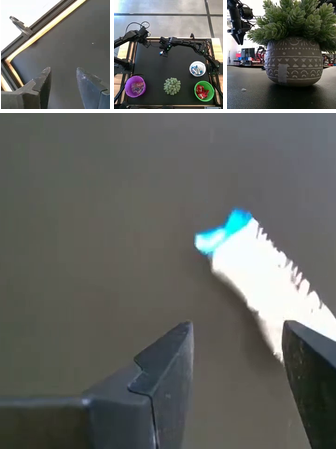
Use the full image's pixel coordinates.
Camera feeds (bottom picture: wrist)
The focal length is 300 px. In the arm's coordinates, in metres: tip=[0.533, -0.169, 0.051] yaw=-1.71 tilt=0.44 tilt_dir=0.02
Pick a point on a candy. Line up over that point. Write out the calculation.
Candy: at (269, 281)
Spot straight below the gripper: (241, 323)
Gap right in the image ≈ 0.013 m
Gap up in the image ≈ 0.021 m
Image right, in the arm's axes = (cos(yaw), sin(yaw)) = (cos(-1.71), sin(-1.71)) = (-0.139, -0.990)
Image up, in the arm's axes = (-sin(yaw), cos(yaw)) = (0.990, -0.139)
Move = gap right × image right + gap up × image up = 0.013 × (-0.139, -0.990) + 0.021 × (0.990, -0.139) = (0.019, -0.016) m
Target = tip + move = (0.533, -0.169) + (0.019, -0.016) = (0.552, -0.185) m
Length of the move = √(0.019² + (-0.016)²) = 0.025 m
Lined up before moving (within 0.02 m)? 0.025 ≥ 0.02, so no
